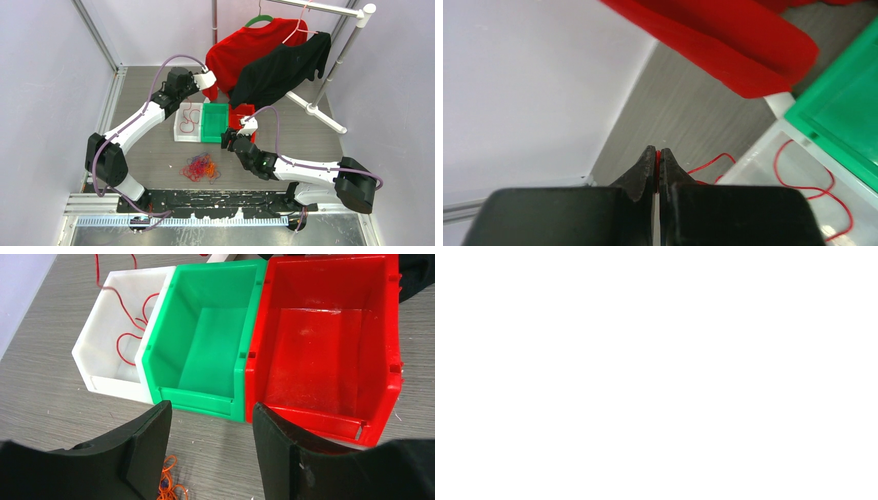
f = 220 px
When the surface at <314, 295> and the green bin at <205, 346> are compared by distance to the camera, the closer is the surface at <314, 295>.
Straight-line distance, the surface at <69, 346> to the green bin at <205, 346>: 29.2 centimeters.
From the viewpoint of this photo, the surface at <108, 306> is 33.0 centimeters away.
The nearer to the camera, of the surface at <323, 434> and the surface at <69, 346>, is the surface at <323, 434>.
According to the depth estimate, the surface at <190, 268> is 28.1 centimeters from the camera.
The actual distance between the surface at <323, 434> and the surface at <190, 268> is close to 24.7 centimeters.
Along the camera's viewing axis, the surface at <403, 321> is 25.2 centimeters out.
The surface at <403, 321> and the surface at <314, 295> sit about 10.4 centimeters from each other.
